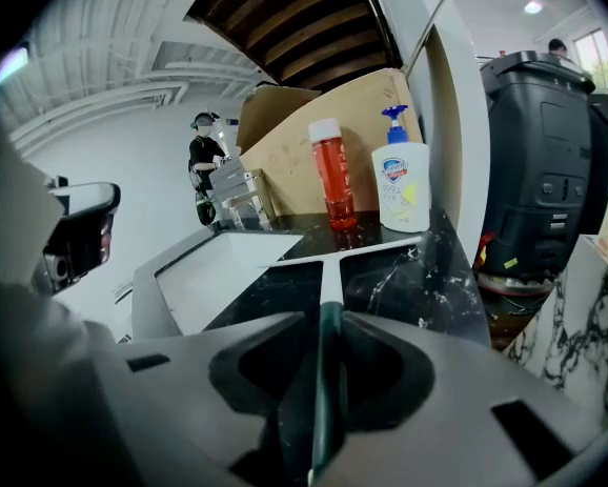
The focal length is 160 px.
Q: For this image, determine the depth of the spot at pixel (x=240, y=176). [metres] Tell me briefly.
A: Close to 0.879 m.
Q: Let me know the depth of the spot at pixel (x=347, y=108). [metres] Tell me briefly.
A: Approximately 0.230 m.
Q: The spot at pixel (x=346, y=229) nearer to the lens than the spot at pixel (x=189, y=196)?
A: Yes
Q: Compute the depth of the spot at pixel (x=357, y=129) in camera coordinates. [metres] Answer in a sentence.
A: I'd estimate 0.248 m.
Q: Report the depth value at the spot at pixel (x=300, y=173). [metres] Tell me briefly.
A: Around 0.393 m.
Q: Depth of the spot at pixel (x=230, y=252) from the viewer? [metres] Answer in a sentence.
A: It's about 0.627 m away.
